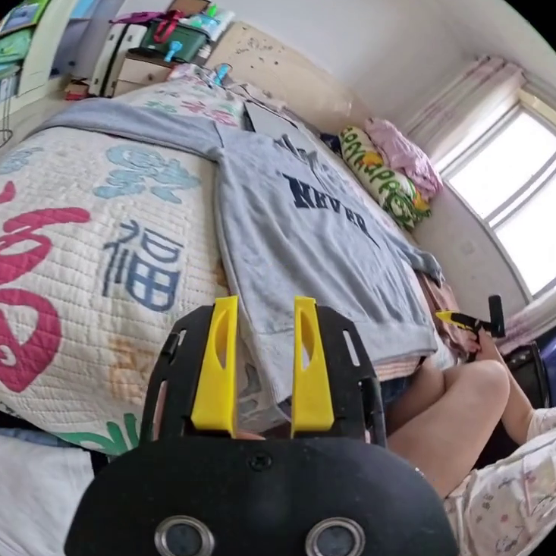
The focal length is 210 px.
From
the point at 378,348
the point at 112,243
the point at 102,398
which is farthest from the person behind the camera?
the point at 378,348

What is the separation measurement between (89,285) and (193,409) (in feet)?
0.61

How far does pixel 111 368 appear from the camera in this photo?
15.2 cm

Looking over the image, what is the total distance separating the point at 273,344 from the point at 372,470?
0.20 m

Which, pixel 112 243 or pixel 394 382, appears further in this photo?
pixel 394 382

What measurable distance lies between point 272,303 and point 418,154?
2.10 meters

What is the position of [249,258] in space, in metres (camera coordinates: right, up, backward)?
(-0.039, 0.027, -0.292)

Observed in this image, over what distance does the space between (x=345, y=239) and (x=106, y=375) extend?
55.7 centimetres

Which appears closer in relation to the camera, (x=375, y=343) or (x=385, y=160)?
(x=375, y=343)

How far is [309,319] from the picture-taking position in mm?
101

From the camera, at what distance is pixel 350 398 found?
0.07m

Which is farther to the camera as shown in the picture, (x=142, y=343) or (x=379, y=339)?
(x=379, y=339)

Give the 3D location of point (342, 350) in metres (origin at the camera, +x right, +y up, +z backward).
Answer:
(0.028, -0.030, -0.085)

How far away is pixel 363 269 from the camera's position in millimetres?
510

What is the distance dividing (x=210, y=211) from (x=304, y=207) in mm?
257

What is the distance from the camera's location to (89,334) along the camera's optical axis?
0.14 meters

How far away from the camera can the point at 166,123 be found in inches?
16.27

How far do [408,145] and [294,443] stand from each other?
2277 mm

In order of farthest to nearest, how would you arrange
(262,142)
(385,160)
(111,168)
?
(385,160) → (262,142) → (111,168)

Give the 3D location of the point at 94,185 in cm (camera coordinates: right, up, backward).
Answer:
(-25.0, 13.5, -21.2)

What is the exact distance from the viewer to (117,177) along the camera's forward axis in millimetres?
249

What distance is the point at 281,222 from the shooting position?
0.40m

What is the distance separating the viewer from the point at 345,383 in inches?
2.79
